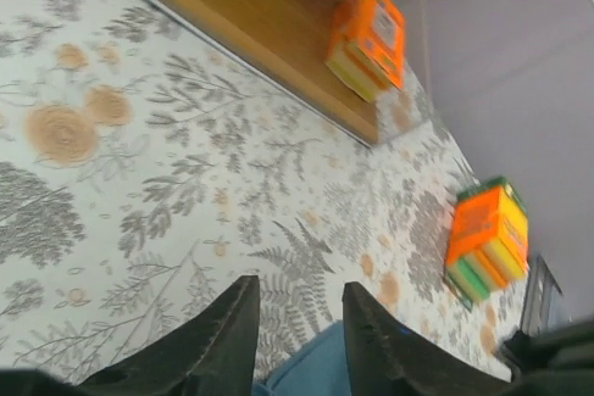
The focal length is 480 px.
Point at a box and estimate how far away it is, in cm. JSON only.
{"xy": [487, 240], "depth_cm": 55.7}
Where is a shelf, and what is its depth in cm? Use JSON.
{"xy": [251, 20], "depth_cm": 43.6}
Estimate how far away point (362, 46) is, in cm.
47.3
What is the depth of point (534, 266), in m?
0.81
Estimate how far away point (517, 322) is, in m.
0.69
